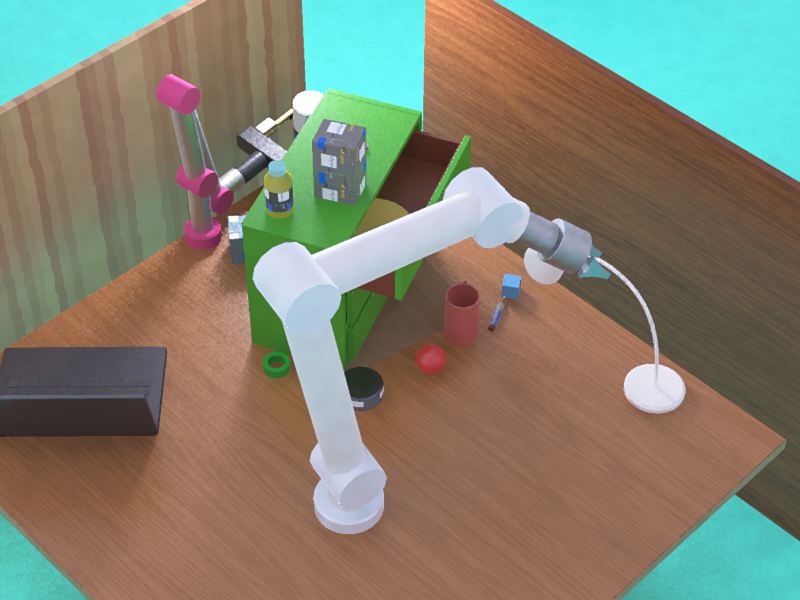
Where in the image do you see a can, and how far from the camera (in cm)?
(364,387), 310.2 cm

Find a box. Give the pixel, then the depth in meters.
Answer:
[339, 161], 2.961 meters

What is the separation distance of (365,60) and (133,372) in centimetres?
186.4

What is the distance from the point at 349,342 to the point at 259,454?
10.86 inches

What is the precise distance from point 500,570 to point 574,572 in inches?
4.97

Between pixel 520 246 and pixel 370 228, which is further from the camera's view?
pixel 520 246

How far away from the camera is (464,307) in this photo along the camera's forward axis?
3146mm

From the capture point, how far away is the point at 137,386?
3.131 meters

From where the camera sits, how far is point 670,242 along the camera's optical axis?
3439mm

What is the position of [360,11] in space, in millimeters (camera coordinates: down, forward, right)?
(-848, 4937, -116)

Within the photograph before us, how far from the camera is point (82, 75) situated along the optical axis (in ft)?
10.330

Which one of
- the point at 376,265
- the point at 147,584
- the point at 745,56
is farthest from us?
the point at 745,56

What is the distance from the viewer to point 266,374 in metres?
3.165

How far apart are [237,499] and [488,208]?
2.305 feet

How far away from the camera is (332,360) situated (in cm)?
260.0

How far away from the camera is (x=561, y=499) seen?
2973 millimetres

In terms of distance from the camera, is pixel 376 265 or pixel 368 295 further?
pixel 368 295

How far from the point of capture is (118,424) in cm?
300.8

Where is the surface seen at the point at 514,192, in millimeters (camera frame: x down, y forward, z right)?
(-240, 3747, 256)
